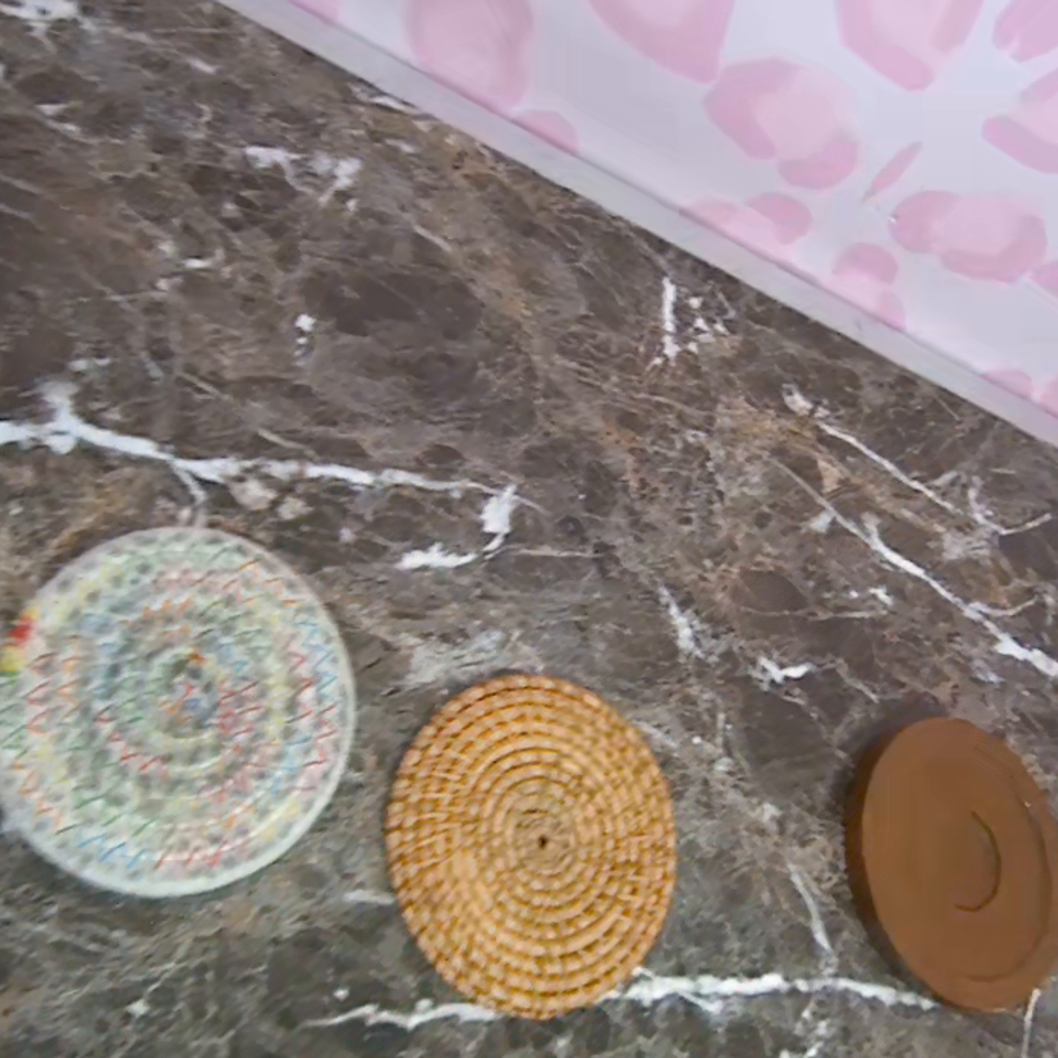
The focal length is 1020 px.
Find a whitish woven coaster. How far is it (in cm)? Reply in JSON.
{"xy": [178, 685], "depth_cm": 31.6}
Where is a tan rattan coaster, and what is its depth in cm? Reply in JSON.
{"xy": [533, 856], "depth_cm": 34.8}
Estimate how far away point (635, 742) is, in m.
0.379
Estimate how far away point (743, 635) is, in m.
0.421
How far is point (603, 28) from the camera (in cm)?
43.4
